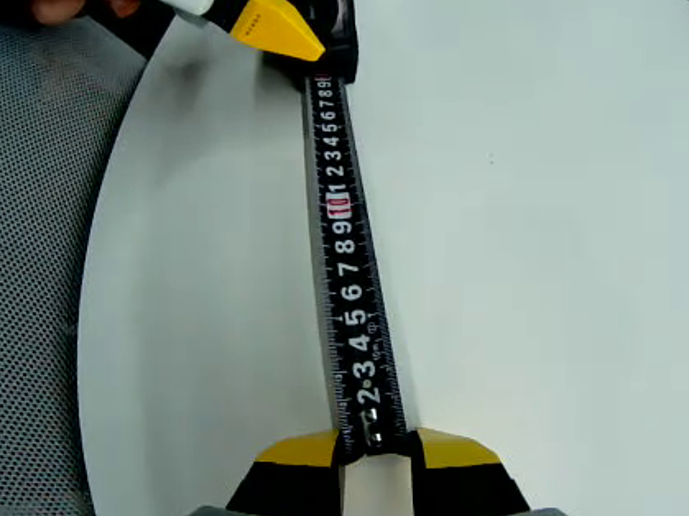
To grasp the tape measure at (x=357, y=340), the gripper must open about 1 inch.
